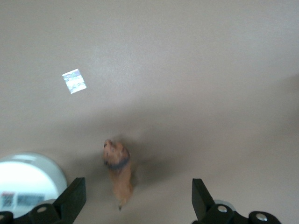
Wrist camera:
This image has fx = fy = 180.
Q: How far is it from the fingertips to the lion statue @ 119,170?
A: About 0.069 m.
